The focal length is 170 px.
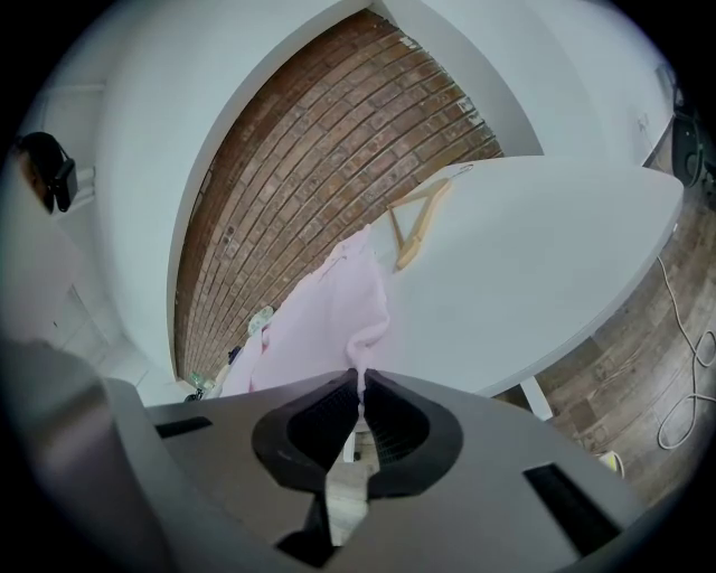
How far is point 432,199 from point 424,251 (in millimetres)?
148

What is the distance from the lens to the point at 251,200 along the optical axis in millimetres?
579

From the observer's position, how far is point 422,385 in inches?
3.36

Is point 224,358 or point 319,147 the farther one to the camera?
point 224,358

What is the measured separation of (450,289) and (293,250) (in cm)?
69.5

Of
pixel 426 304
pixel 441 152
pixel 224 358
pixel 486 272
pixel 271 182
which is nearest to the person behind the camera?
pixel 486 272

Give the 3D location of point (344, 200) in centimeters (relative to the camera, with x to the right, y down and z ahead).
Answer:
(-6.7, -32.3, 57.6)

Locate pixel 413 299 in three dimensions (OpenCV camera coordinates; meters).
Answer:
(0.047, 0.009, 0.154)

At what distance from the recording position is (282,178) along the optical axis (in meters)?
0.534

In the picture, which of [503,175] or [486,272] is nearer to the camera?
[486,272]

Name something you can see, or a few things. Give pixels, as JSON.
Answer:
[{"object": "wooden hanger", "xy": [421, 224]}]

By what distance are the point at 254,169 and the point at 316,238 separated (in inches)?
14.89

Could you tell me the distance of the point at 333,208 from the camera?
0.593m

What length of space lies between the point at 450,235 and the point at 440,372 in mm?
156

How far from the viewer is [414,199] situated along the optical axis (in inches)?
15.46

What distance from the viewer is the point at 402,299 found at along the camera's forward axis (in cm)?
16.5

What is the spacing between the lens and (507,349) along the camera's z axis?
0.068 metres

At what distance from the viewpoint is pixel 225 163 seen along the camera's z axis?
487mm
